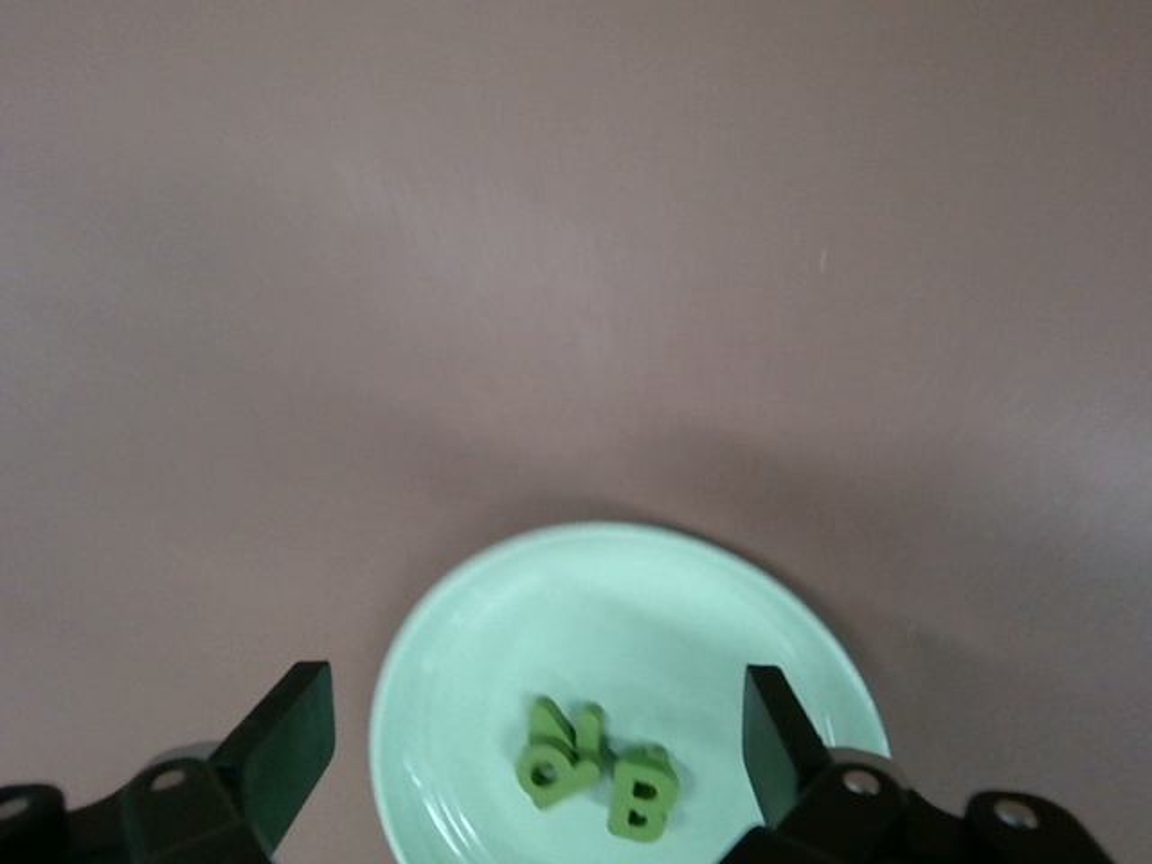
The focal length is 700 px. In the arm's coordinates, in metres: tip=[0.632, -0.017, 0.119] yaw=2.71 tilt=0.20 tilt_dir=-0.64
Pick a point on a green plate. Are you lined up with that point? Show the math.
Green plate: at (638, 620)
Spot straight below the gripper: (612, 581)
Gap right in the image ≈ 0.010 m
Gap up in the image ≈ -0.016 m
Image right, in the arm's axes = (cos(yaw), sin(yaw)) = (cos(2.71), sin(2.71)) = (-0.908, 0.418)
Image up, in the arm's axes = (-sin(yaw), cos(yaw)) = (-0.418, -0.908)
Move = gap right × image right + gap up × image up = 0.010 × (-0.908, 0.418) + (-0.016) × (-0.418, -0.908) = (-0.002, 0.019) m
New position = tip + move = (0.632, -0.017) + (-0.002, 0.019) = (0.630, 0.002) m
Length of the move = √((-0.002)² + 0.019²) = 0.019 m
Lined up (within 0.02 m)? 0.019 < 0.02, so yes
